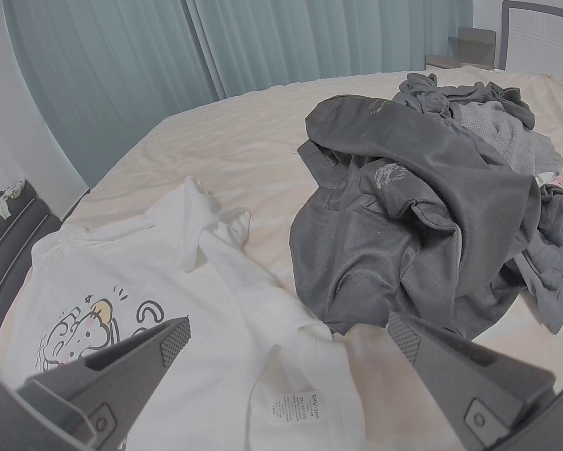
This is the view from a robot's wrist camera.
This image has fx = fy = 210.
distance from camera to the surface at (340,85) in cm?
approx. 69.3 cm

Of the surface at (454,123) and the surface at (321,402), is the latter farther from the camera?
no

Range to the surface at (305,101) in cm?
approx. 60.5 cm

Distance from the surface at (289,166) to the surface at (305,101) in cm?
approx. 39.1 cm

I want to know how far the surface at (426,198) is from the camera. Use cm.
approx. 11.2 cm

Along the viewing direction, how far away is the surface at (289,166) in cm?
approx. 35.1 cm

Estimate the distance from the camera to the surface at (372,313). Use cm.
approx. 12.6 cm

